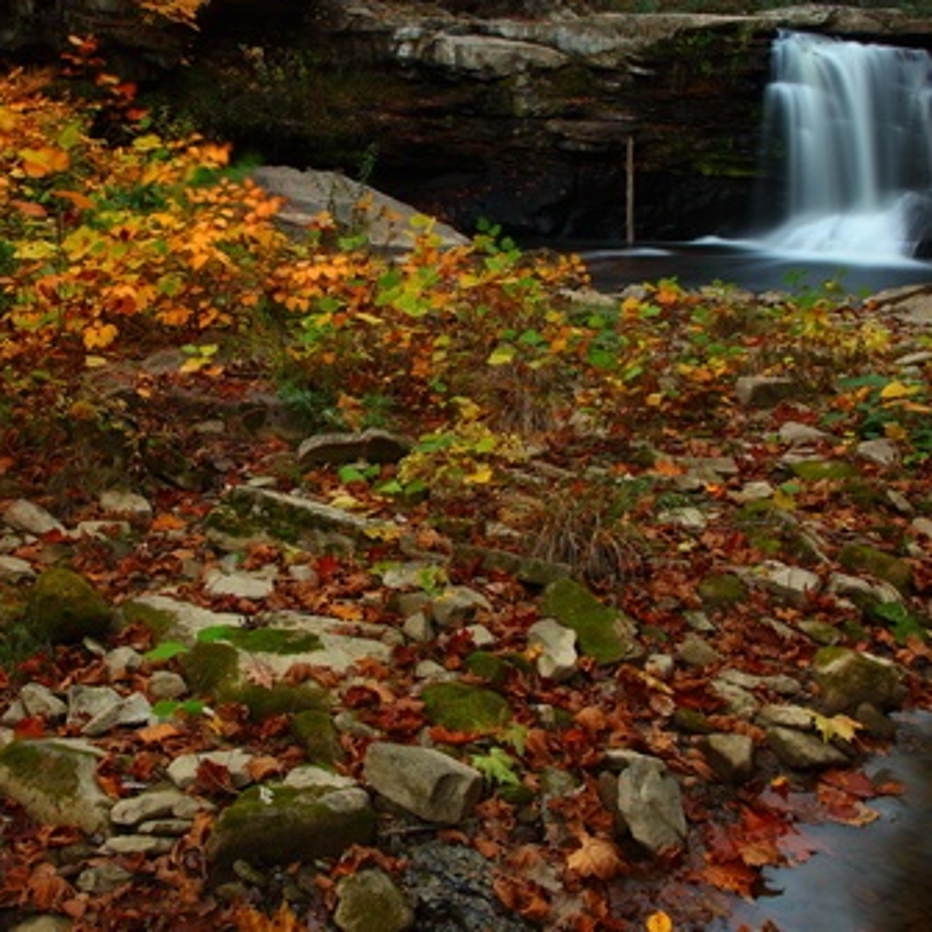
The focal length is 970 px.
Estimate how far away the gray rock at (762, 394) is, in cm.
571.1
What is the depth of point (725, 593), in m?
3.68
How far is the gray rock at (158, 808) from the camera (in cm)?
231.6
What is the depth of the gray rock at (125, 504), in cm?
394.3
